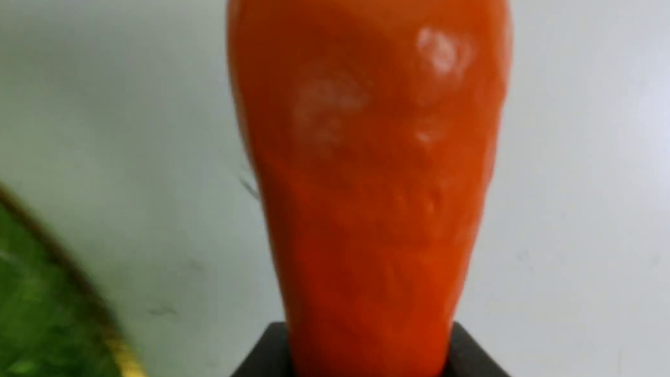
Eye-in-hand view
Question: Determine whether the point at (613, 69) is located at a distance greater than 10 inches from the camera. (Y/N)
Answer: N

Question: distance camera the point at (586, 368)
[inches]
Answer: 6.6

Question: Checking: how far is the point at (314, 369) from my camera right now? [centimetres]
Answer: 9.2

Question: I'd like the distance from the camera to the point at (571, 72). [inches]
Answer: 6.0

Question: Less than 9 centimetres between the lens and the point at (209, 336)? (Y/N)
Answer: N

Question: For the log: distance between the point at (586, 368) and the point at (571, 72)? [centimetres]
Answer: 8.6

